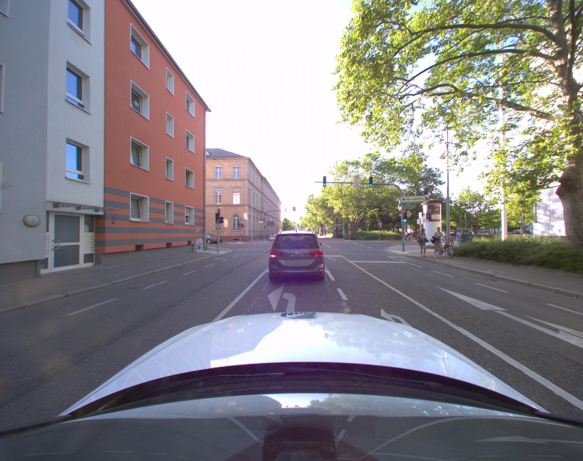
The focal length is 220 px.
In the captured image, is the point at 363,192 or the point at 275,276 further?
the point at 363,192

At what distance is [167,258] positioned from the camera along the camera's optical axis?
1277cm

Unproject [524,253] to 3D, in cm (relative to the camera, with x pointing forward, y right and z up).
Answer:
(929, 976, -102)

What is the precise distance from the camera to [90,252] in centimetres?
908

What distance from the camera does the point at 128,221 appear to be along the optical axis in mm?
10518

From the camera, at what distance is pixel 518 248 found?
9564 millimetres

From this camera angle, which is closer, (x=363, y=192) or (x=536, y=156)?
(x=536, y=156)

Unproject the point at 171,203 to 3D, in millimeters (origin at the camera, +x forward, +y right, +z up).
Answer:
(14157, -8058, 1624)

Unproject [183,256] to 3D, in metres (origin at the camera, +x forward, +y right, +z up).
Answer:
(13.72, -7.07, -1.70)

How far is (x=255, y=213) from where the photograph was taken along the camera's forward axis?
41406 mm

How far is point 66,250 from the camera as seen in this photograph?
8.15 m

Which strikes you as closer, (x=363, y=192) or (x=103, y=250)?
(x=103, y=250)

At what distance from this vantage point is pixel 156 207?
12566mm

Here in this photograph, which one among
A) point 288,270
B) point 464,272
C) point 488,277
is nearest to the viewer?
point 288,270

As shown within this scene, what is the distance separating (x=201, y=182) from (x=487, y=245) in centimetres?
1940

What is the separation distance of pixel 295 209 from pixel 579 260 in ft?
110

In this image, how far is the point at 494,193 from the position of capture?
12.9 meters

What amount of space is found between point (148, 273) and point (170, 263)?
240cm

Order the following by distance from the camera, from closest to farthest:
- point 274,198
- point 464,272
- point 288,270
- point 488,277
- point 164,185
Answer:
1. point 288,270
2. point 488,277
3. point 464,272
4. point 164,185
5. point 274,198

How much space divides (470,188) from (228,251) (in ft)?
151

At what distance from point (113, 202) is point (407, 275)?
495 inches

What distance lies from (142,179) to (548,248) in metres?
18.2

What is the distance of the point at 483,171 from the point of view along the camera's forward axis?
44.4 feet
